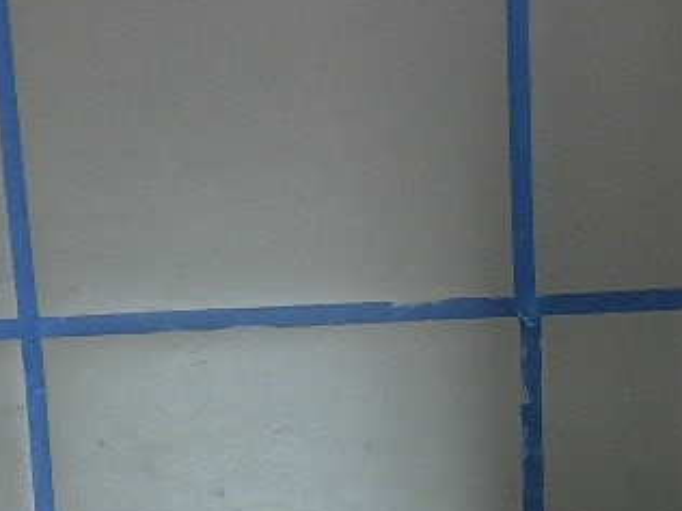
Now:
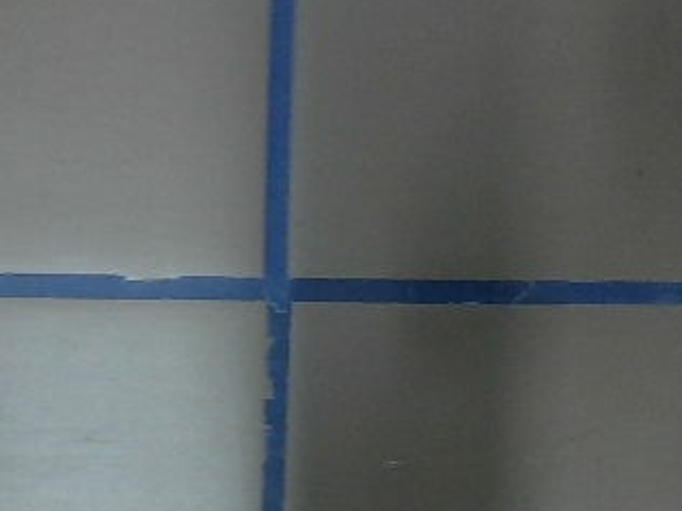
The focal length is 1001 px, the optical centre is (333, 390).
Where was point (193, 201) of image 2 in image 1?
[452, 234]
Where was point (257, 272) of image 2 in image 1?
[509, 292]
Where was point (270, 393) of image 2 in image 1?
[527, 399]
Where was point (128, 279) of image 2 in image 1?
[396, 304]
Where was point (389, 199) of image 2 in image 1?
[627, 218]
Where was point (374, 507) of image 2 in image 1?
[625, 496]
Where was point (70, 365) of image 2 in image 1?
[350, 383]
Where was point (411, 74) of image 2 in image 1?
[642, 107]
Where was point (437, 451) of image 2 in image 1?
[681, 443]
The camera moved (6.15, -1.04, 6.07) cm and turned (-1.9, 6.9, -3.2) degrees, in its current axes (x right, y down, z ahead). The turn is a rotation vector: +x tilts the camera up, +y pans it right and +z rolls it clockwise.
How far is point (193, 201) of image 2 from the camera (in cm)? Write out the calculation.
Match in image 1: (452, 234)
Lens distortion: small
Without the rotation = (452, 234) rotated by (1.9, -6.9, 3.2) degrees = (341, 205)
Disparity in x = 341 - 193 = 148 px
Pixels from centre = 341 - 333 = 8 px
Depth = (focal length · move right - pixels from centre · move ahead) / disparity = (1001 · 6.15 - 8 · 6.07) / 148 = (6156.15 - 48.56) / 148 = 6107.59 / 148 = 41.3 cm
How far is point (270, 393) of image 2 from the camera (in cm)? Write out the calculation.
Match in image 1: (527, 399)
Lens distortion: small
Without the rotation = (527, 399) rotated by (1.9, -6.9, 3.2) degrees = (404, 373)
Disparity in x = 404 - 270 = 134 px
Pixels from centre = 404 - 333 = 71 px
Depth = (focal length · move right - pixels from centre · move ahead) / disparity = (1001 · 6.15 - 71 · 6.07) / 134 = (6156.15 - 430.97) / 134 = 5725.18 / 134 = 42.7 cm
